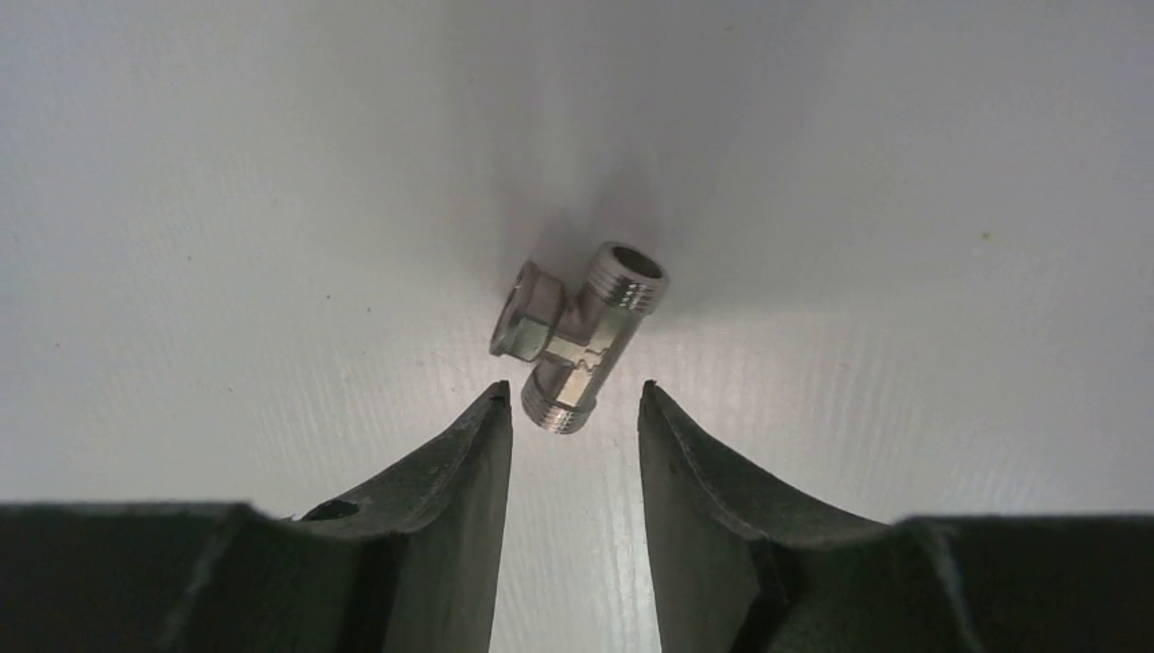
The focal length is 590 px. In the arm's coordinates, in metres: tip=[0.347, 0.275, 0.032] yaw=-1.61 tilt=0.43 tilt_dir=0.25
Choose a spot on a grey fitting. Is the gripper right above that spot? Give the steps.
Grey fitting: pixel (566, 333)
Going straight down, the gripper lands at: (576, 389)
Gap right in the image ≈ -0.002 m
Gap up in the image ≈ 0.016 m
Image right, in the arm's axes = (cos(yaw), sin(yaw)) = (cos(-1.61), sin(-1.61)) = (-0.039, -0.999)
Image up, in the arm's axes = (-sin(yaw), cos(yaw)) = (0.999, -0.039)
Move = gap right * image right + gap up * image up = -0.002 * (-0.039, -0.999) + 0.016 * (0.999, -0.039) = (0.016, 0.001) m
New position = tip + move = (0.347, 0.275) + (0.016, 0.001) = (0.363, 0.276) m
Length of the move = sqrt(0.016^2 + 0.001^2) = 0.016 m
Lined up (within 0.02 m)? 0.016 < 0.02, so yes
